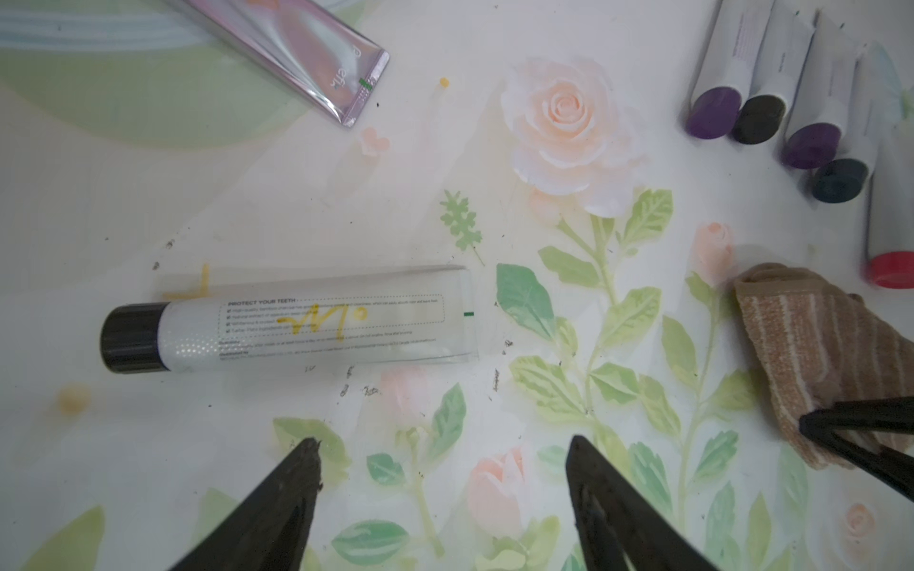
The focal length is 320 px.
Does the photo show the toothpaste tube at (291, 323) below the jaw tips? no
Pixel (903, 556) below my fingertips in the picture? yes
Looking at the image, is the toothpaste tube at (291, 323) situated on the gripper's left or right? left
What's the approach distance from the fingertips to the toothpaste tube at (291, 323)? 5.7 cm
